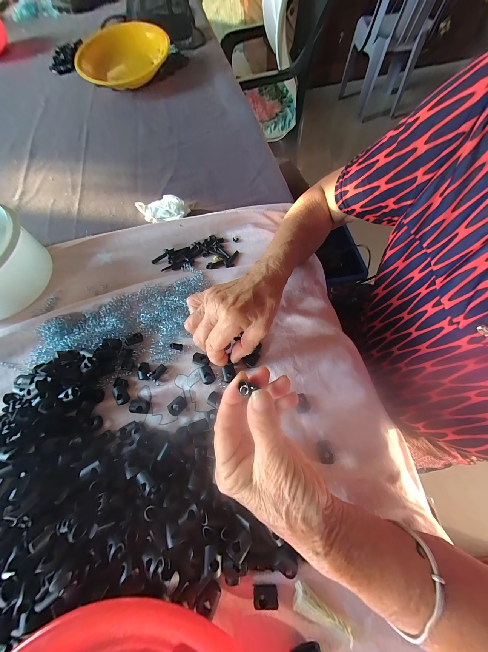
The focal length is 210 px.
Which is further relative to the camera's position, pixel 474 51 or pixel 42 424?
pixel 474 51

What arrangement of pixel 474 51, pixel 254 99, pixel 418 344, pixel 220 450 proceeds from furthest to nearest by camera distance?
1. pixel 474 51
2. pixel 254 99
3. pixel 418 344
4. pixel 220 450

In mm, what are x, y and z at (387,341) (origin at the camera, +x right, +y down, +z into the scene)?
(213, 23, 318)

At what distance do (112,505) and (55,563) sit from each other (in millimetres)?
45

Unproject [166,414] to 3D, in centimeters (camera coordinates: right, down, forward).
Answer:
(-8.8, 10.0, 24.1)

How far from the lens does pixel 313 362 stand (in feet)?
0.837

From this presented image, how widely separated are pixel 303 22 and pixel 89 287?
998mm

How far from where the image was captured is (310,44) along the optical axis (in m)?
0.553

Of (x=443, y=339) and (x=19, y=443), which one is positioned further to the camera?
(x=443, y=339)

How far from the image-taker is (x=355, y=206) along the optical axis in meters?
0.269

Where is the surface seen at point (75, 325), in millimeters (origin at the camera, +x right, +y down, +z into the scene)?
(-223, -1, 283)

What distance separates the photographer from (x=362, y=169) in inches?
9.64

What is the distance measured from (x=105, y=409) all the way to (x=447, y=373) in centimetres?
38.4

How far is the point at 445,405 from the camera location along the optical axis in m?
0.258

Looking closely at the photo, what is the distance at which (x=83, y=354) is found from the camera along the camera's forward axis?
0.250m

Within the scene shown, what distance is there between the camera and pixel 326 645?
0.165 meters

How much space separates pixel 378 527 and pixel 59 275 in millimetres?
468

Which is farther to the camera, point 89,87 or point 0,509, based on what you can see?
point 89,87

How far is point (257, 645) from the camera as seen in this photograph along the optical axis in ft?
0.542

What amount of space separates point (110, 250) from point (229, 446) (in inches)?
13.15

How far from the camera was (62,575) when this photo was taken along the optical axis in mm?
158

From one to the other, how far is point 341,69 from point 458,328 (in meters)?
1.896

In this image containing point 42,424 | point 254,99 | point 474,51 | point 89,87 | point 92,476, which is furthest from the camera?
point 474,51
